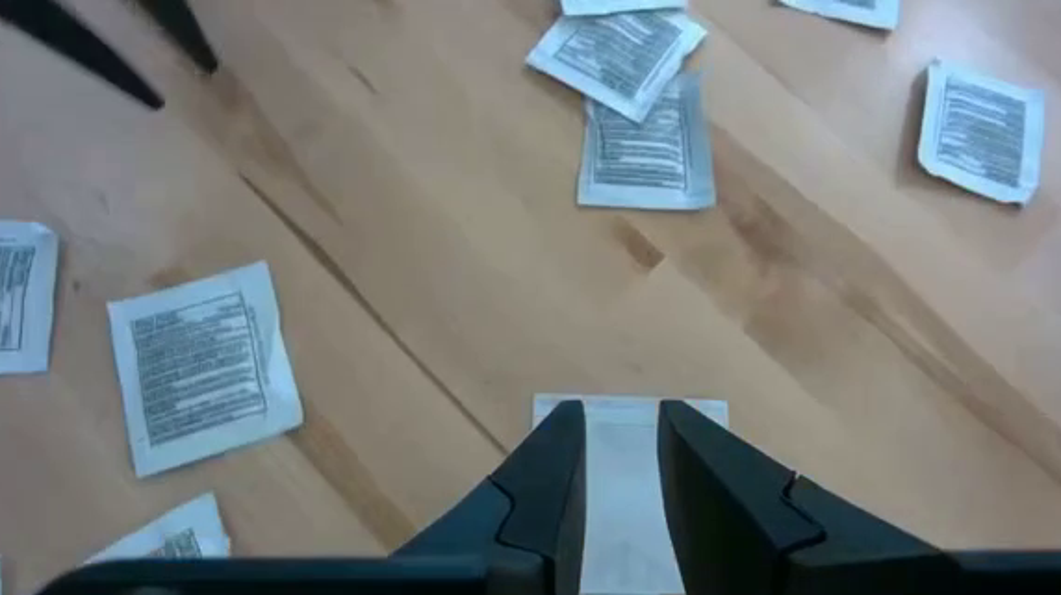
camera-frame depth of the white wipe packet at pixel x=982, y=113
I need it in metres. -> 0.234
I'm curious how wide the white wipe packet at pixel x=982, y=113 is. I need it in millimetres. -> 48
